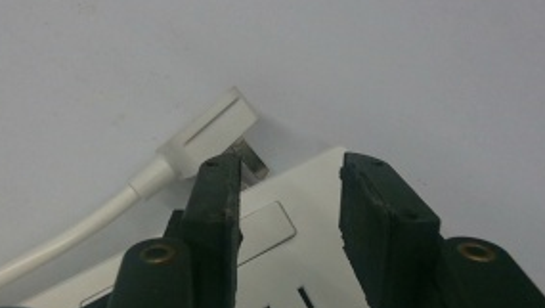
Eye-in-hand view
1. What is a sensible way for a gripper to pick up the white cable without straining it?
Grip it gently by the solid connector body rather than pulling on the thin cord.
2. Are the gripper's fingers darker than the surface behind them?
Yes, much darker.
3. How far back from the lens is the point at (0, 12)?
8.0 in
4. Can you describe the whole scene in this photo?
Two dark gripper fingers reach in from the bottom over a flat white object with slots in it. A white cable with a white connector at its end lies beside that object, with a metal part showing next to the connector. Everything rests on a plain, pale surface.
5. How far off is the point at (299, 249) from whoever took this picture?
5.6 in
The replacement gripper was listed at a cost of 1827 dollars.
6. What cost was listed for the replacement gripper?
1827 dollars
